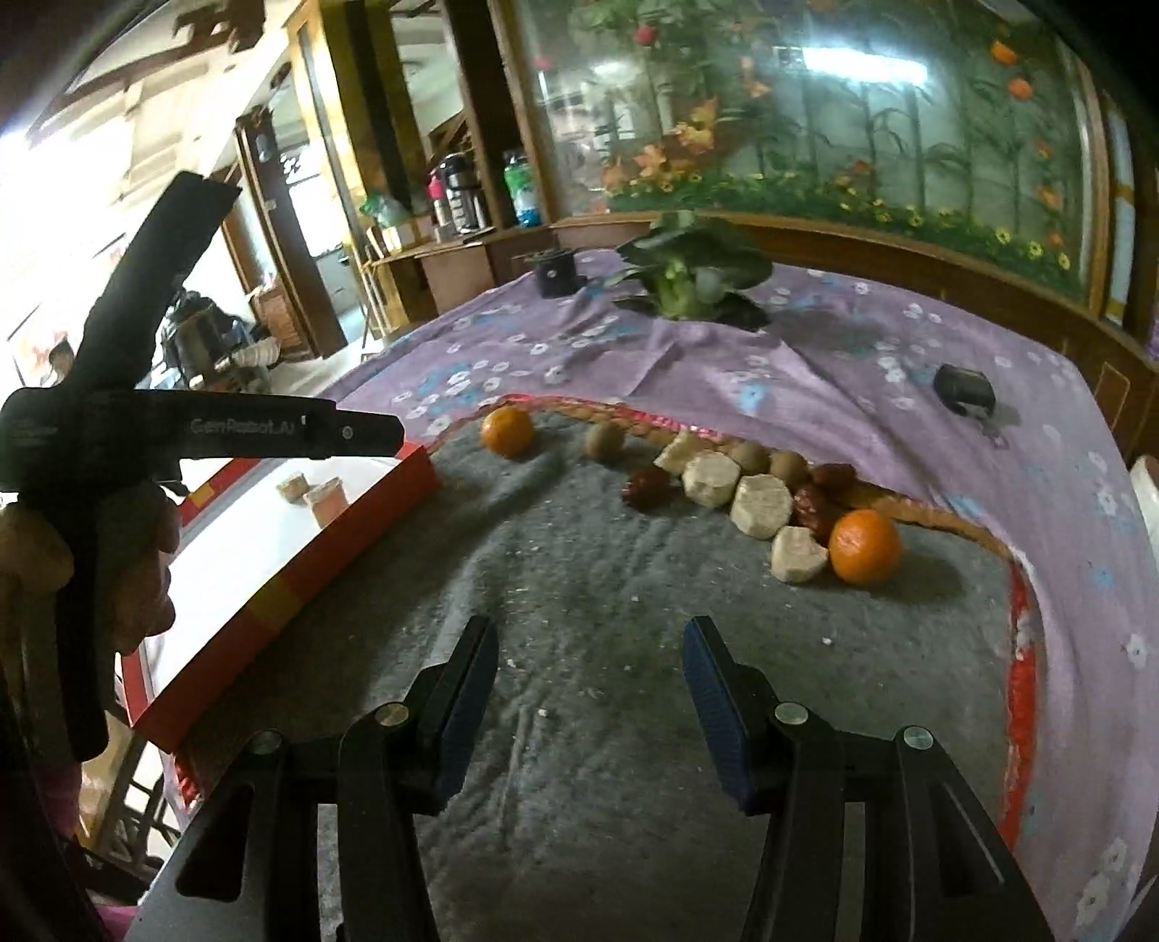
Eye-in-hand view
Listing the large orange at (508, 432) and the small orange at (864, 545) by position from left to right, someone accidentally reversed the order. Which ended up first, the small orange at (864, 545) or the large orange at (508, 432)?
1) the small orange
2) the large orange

1)

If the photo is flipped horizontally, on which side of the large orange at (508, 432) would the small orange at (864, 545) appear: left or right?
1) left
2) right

1)

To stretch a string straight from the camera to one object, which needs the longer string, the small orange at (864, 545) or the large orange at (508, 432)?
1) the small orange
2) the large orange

2)

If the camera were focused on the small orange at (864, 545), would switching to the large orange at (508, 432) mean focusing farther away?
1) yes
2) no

1)

